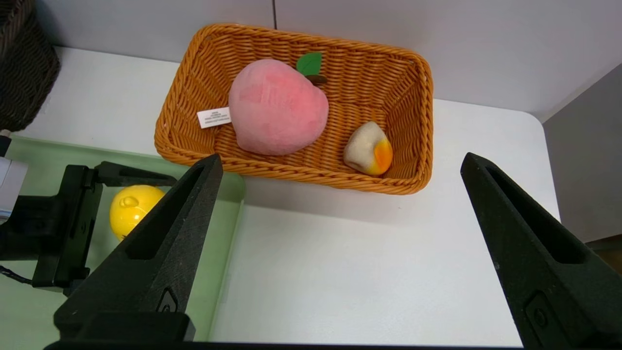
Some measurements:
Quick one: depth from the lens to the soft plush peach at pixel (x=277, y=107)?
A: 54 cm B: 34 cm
B

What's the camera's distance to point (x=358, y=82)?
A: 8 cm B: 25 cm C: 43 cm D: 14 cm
C

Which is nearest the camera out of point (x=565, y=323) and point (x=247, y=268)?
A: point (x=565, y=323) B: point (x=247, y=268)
A

